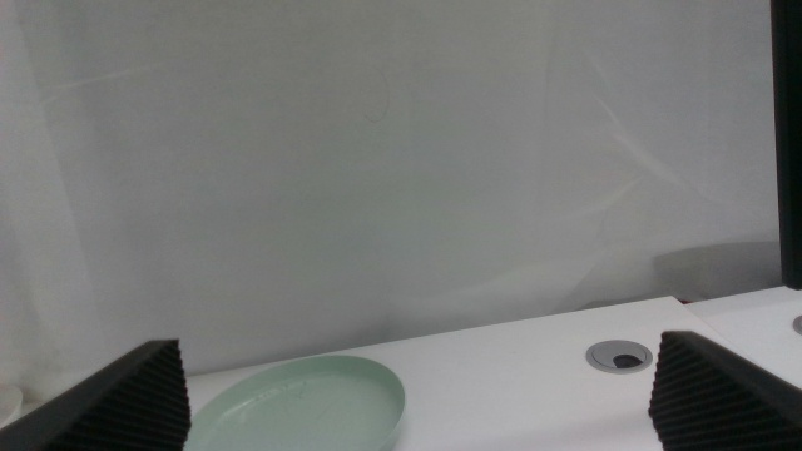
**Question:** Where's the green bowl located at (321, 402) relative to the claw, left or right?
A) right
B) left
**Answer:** B

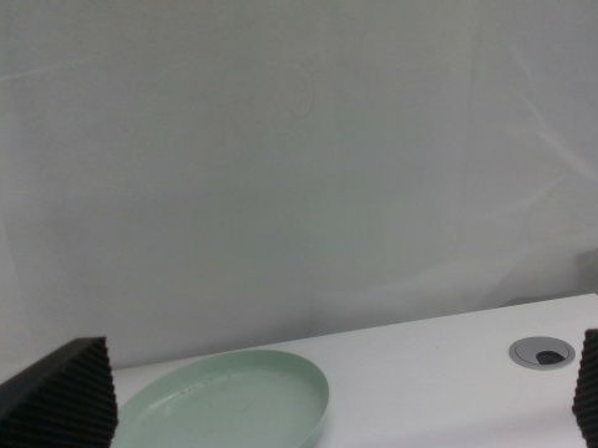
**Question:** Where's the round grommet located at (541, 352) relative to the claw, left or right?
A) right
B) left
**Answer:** A

